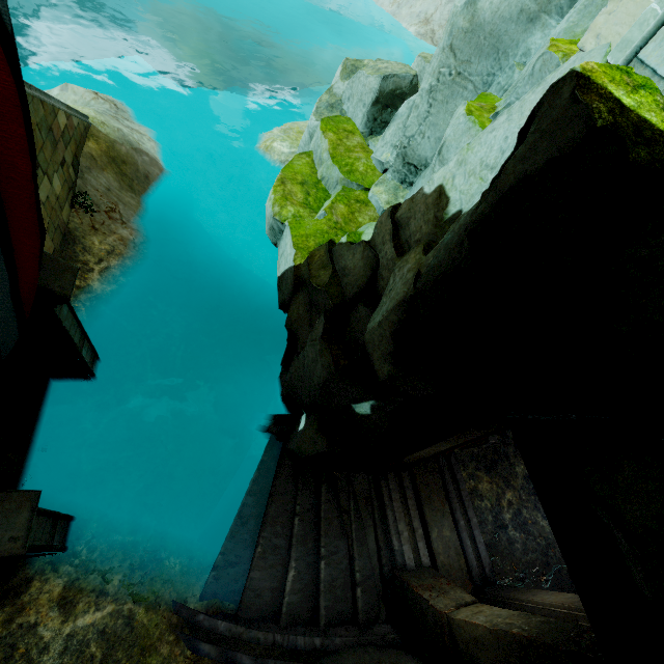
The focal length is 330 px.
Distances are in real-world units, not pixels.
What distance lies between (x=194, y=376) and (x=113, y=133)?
26.1ft

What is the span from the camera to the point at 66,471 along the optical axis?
6.86 m

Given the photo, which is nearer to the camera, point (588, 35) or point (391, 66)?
point (588, 35)

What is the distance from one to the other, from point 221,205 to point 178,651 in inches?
488

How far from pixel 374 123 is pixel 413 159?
9.79ft

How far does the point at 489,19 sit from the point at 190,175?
1048 centimetres

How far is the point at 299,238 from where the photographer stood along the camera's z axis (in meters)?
8.44

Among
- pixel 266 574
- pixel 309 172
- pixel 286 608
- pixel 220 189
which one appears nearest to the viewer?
pixel 286 608

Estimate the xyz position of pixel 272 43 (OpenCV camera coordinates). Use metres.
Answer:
(-5.55, -26.88, 30.89)

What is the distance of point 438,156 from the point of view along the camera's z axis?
6211 mm

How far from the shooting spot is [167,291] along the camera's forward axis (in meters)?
9.73

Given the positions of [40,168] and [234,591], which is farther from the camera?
[40,168]

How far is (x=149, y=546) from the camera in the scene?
651 cm

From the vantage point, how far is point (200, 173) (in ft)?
42.6

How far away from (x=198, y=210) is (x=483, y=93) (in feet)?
31.3

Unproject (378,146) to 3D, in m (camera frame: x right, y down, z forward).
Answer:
(1.35, -5.40, 9.69)

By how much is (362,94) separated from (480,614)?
503 inches

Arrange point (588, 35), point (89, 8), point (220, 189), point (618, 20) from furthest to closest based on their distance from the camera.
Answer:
point (89, 8), point (220, 189), point (588, 35), point (618, 20)

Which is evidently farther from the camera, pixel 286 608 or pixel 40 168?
pixel 40 168

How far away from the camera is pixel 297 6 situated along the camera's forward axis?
103 feet

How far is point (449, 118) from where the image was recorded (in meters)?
7.92

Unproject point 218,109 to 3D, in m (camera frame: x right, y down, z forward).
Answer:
(-5.26, -10.30, 15.37)

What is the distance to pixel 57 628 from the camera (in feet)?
17.4
